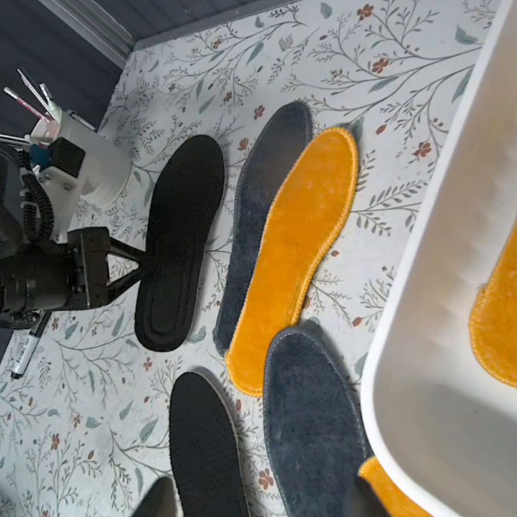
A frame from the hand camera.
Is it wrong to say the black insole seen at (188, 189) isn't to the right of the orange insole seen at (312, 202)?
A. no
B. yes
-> A. no
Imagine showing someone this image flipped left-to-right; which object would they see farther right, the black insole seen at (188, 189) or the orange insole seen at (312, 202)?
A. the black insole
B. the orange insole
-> A. the black insole
